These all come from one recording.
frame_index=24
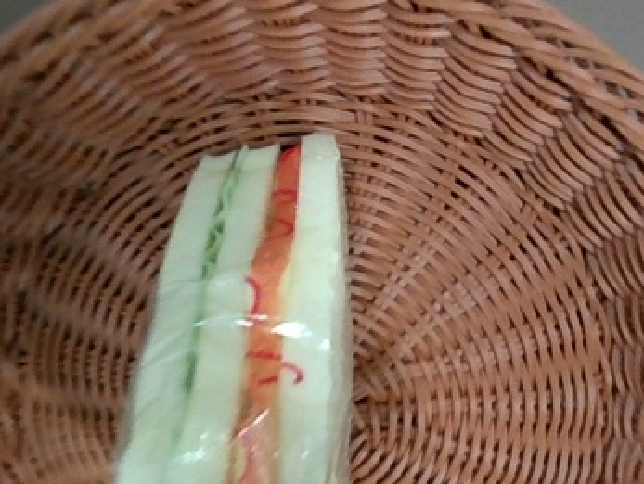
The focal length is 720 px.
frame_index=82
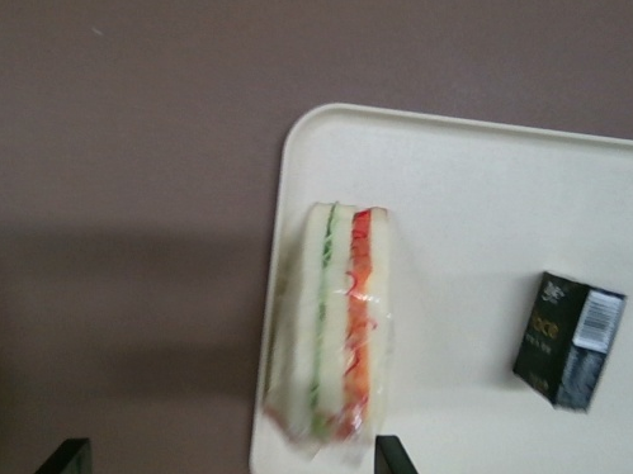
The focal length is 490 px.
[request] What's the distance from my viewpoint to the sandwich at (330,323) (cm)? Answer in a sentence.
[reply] I'd estimate 25.3 centimetres.
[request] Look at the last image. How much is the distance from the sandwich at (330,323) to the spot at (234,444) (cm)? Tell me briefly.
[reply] Around 14.1 centimetres, point to point.
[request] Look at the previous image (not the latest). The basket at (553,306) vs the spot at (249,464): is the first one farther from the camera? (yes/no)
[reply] Yes
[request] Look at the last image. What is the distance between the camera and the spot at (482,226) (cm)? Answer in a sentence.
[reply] It's roughly 32.8 centimetres from the lens.
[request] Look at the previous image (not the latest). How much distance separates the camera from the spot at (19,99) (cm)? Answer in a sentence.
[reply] I'd say 21.9 centimetres.
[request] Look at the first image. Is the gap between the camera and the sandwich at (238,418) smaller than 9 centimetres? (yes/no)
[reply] No
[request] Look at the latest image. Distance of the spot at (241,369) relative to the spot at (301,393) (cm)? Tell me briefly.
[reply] Approximately 10.4 centimetres.
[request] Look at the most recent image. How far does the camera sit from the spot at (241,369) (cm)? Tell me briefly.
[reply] Approximately 32.8 centimetres.
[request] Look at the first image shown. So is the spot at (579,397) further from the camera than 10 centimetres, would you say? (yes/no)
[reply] Yes
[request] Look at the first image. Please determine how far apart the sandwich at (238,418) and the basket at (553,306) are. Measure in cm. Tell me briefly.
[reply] Roughly 12.7 centimetres in a straight line.
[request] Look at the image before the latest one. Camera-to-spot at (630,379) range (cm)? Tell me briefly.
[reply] Roughly 23.9 centimetres.
